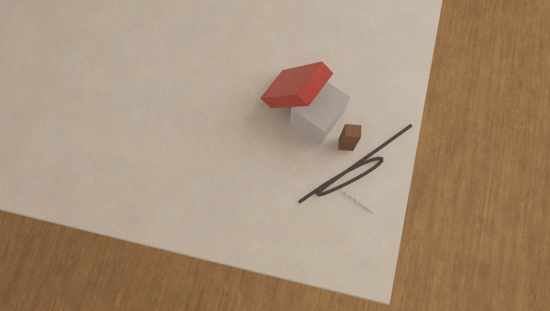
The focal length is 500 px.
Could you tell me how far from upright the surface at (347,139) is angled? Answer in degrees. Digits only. 1
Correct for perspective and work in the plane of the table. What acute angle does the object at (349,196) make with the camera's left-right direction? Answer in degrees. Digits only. 35
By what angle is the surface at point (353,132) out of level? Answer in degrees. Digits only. 0
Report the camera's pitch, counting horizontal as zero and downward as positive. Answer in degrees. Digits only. 76
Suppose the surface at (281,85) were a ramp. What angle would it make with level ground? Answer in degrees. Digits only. 61
